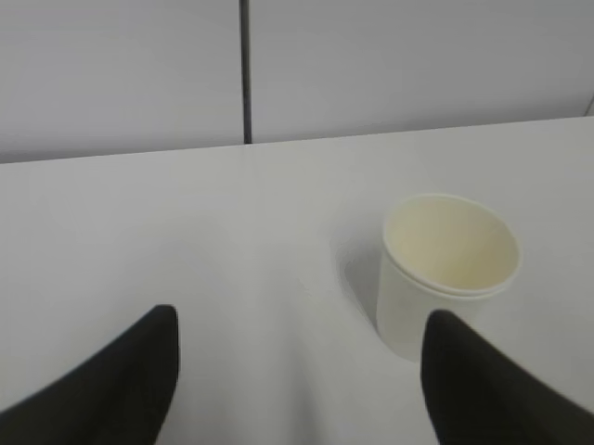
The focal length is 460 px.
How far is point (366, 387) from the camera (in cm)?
26.6
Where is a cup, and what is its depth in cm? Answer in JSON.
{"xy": [450, 255], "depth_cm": 28.8}
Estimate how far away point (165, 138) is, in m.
0.44
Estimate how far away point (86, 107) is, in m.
0.41
